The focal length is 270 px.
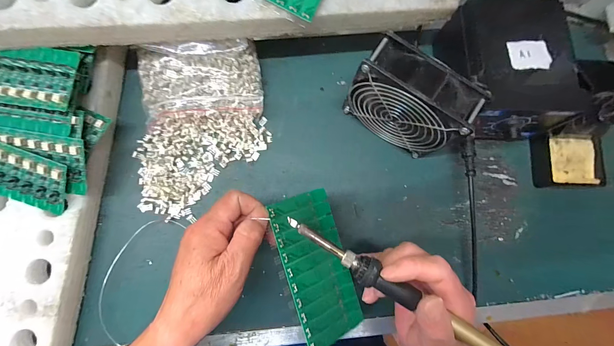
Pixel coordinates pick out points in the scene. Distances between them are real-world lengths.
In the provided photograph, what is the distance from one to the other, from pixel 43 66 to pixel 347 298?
0.385 m

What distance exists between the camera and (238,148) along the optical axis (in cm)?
34.7

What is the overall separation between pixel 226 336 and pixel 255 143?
0.230 metres

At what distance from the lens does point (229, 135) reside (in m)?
0.350

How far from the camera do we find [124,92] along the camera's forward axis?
35.4 centimetres

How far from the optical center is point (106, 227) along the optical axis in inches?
13.08

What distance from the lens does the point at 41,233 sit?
0.295 m

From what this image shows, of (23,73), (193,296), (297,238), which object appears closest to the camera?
(193,296)

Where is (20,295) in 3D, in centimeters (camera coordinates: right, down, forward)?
(-29.9, 12.8, 28.7)

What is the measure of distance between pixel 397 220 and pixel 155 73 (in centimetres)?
34.8

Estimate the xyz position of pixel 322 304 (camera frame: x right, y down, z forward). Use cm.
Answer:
(1.4, 12.2, 25.5)

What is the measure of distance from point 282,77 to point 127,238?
27.5 cm

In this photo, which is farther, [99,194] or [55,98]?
[99,194]

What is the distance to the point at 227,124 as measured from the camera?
0.350m

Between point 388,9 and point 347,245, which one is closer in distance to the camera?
point 388,9

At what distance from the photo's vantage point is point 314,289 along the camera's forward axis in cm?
25.4

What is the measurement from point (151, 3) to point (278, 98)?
0.162 m

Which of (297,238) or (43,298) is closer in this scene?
(297,238)

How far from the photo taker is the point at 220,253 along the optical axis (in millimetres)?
210

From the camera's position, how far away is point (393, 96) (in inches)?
10.45

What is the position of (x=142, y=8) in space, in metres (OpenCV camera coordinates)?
(-0.159, -0.159, 0.266)

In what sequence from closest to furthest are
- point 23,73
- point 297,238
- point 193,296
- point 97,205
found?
point 193,296, point 297,238, point 23,73, point 97,205

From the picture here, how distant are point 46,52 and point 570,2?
2.213ft
